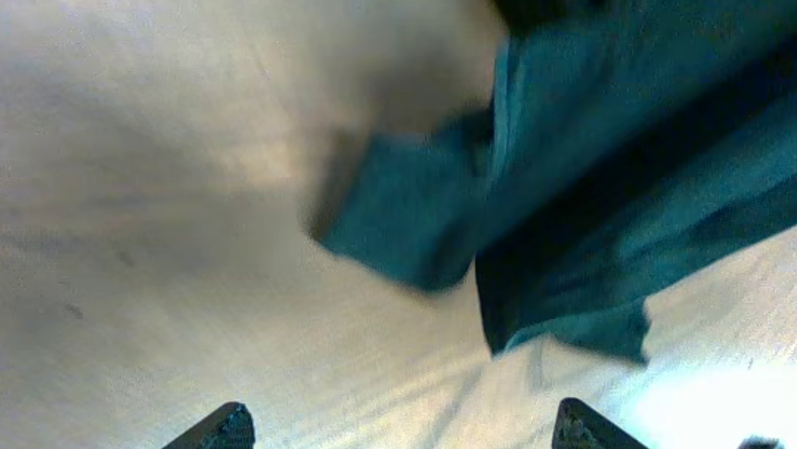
Q: Gripper-frame vertical error to the garment at 700,59?
A: down 59 mm B: up 59 mm
A: B
Q: Is the garment at 700,59 still farther away than 300 mm along the line the tool tip is pointing?
A: Yes B: No
A: B
Q: Relative to the hand, does the garment at 700,59 fall on the left or right?
A: right B: left
A: A
